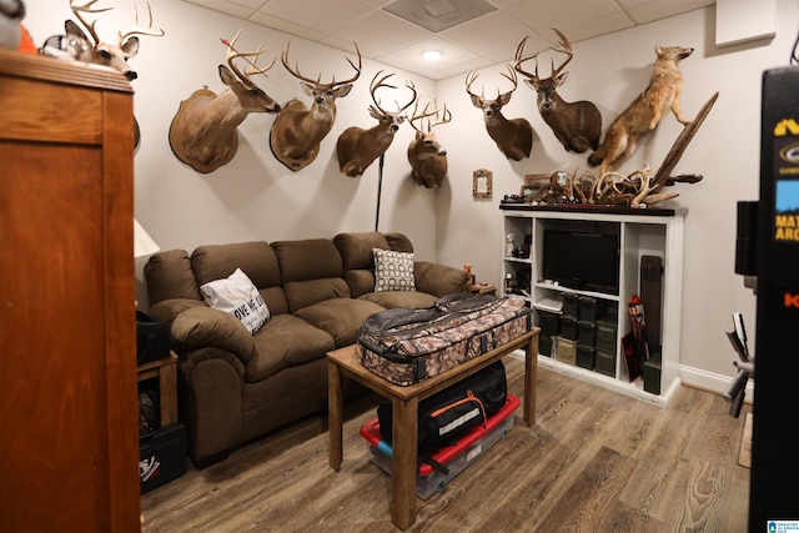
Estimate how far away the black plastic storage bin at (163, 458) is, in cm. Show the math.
Edges: (182, 424), (141, 493)
Real size ≈ 40.0 cm
Size in pixels = √((182 - 141)² + (493 - 424)²) = 80 px
Focal length ≈ 420 px
Distance = focal length · real size / size in pixels = 420 · 40.0 / 80 = 210.0 cm
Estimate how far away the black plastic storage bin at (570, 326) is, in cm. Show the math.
Edges: (569, 316), (569, 339)
Real size ≈ 19.3 cm
Size in pixels = 339 - 316 = 23 px
Distance = focal length · real size / size in pixels = 420 · 19.3 / 23 = 352.4 cm
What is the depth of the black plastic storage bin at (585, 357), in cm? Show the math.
Edges: (586, 345), (586, 369)
Real size ≈ 19.0 cm
Size in pixels = 369 - 345 = 24 px
Distance = focal length · real size / size in pixels = 420 · 19.0 / 24 = 332.5 cm
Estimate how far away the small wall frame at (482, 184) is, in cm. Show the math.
Edges: (482, 168), (482, 200)
Real size ≈ 33.7 cm
Size in pixels = 200 - 168 = 32 px
Distance = focal length · real size / size in pixels = 420 · 33.7 / 32 = 442.3 cm
